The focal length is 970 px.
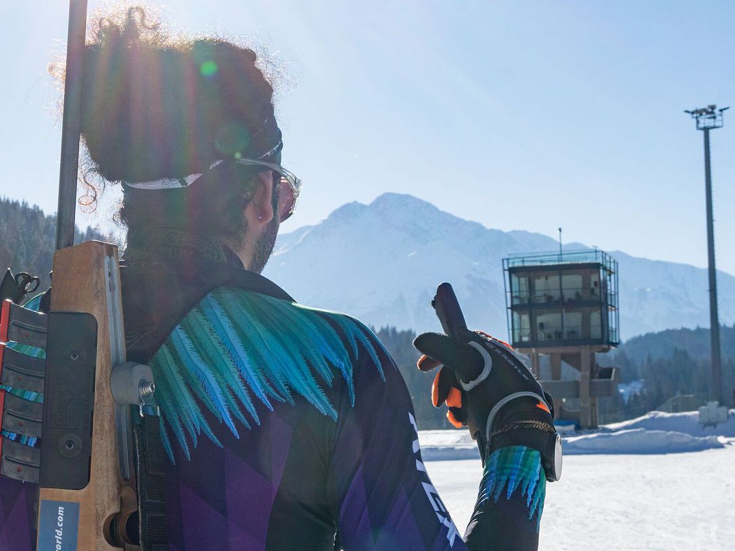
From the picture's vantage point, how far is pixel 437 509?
1.40 meters

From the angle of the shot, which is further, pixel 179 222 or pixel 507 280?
pixel 507 280

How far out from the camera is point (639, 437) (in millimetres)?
35861

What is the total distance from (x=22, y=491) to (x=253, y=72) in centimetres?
78

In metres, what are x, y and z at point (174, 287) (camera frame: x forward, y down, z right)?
(1.46, 0.02, -0.29)

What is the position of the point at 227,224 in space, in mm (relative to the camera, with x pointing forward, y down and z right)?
(1609, -84, -233)

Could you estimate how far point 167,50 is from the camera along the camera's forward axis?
161cm

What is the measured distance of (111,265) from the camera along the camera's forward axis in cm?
128

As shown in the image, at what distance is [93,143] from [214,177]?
0.24m

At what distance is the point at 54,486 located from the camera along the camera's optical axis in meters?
1.22

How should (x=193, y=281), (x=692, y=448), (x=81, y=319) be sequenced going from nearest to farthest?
1. (x=81, y=319)
2. (x=193, y=281)
3. (x=692, y=448)

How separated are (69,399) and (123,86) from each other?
0.63m

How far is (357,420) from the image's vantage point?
4.49ft

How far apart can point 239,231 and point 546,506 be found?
46.8ft

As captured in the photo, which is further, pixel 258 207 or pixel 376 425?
pixel 258 207

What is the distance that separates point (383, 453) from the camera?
1373mm

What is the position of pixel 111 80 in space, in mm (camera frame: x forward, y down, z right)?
(1652, -339, -445)

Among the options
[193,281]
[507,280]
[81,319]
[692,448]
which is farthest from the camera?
[507,280]

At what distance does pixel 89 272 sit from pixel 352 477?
456 mm

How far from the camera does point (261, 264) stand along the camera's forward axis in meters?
1.77

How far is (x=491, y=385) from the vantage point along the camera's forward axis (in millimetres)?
1746

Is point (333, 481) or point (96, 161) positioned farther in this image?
point (96, 161)

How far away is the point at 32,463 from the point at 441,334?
0.80 metres
